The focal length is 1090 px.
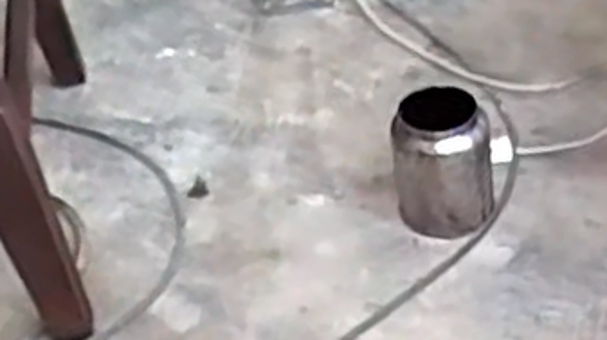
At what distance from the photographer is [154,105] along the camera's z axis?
1441 mm

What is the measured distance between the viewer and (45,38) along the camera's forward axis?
1462 millimetres

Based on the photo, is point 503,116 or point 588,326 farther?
point 503,116

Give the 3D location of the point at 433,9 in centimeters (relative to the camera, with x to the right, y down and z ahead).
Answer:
(17.8, -22.1, 149.7)

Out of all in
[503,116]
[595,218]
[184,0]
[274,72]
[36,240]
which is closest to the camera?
[36,240]

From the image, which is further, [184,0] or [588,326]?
[184,0]

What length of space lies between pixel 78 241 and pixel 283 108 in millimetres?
303

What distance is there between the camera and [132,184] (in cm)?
131.4

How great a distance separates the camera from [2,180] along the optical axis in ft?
3.226

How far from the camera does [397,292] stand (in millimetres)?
1125

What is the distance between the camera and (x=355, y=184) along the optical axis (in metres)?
1.239

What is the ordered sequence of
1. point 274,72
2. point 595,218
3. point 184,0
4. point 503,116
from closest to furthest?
point 595,218
point 503,116
point 274,72
point 184,0

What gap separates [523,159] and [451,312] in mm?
235

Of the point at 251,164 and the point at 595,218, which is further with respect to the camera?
the point at 251,164

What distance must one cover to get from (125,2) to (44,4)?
0.236m

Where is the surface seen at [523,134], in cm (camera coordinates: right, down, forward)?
(25.4, -4.2, 125.0)

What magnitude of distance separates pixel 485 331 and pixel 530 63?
41.5 cm

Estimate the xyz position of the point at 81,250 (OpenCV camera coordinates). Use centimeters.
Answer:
(-23.9, 8.8, 123.8)

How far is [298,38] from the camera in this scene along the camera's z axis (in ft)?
4.867

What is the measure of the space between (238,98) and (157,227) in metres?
0.237

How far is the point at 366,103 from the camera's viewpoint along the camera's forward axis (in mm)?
1347

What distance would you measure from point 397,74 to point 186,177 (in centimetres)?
29.3

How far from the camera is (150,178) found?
1.318 metres
